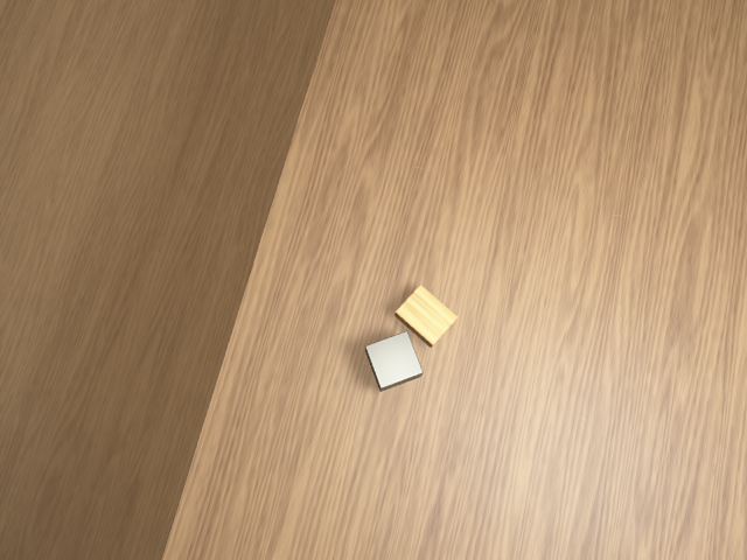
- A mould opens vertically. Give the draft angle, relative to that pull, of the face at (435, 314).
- approximately 90°
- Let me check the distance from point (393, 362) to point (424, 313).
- approximately 3.1 in
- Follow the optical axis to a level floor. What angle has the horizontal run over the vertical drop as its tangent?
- approximately 14°
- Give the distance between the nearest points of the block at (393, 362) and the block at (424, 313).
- approximately 0.4 in
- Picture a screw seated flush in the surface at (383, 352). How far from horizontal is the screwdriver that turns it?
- approximately 90°
